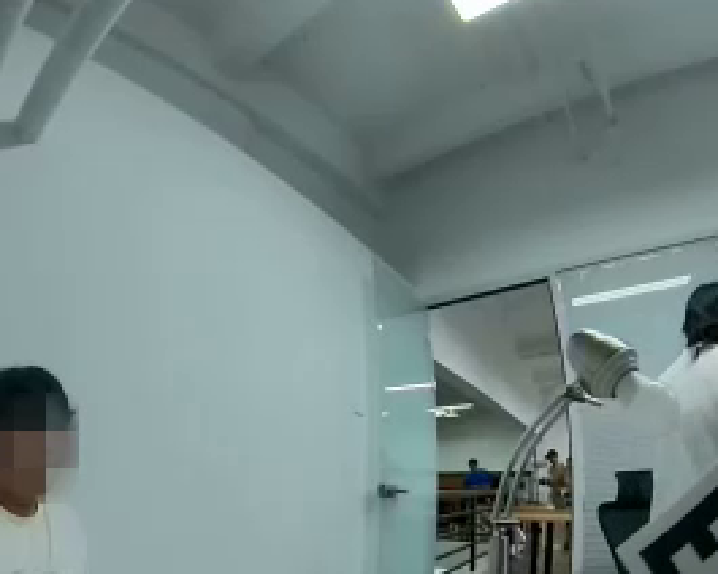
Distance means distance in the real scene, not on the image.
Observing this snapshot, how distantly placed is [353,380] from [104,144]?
1591mm

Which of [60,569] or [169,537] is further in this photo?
[169,537]

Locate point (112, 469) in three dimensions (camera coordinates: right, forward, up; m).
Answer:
(-0.655, 0.893, -0.486)

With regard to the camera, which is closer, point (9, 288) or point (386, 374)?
point (9, 288)

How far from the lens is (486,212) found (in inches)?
124.00

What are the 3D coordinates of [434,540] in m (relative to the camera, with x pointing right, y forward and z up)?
(0.616, 2.542, -1.664)

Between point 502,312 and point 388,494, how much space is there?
1781 millimetres

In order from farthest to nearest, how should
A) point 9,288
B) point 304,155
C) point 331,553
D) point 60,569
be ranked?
1. point 304,155
2. point 331,553
3. point 9,288
4. point 60,569

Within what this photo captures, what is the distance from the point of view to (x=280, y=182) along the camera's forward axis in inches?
83.13

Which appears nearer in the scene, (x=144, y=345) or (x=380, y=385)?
(x=144, y=345)

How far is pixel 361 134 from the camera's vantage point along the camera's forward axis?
125.07 inches

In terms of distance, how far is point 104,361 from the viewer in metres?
0.985

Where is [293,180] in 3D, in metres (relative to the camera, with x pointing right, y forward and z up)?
(-0.369, 2.531, 0.654)

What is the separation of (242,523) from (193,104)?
6.415ft

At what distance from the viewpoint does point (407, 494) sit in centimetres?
234.1

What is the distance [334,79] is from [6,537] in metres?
2.920

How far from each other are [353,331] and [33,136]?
5.770ft

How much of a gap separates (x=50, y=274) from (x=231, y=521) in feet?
3.304

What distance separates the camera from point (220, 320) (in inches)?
56.73

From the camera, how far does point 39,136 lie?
3.305ft

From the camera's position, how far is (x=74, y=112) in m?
1.171

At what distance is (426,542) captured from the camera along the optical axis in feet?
8.009

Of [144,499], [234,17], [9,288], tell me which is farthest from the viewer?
[234,17]
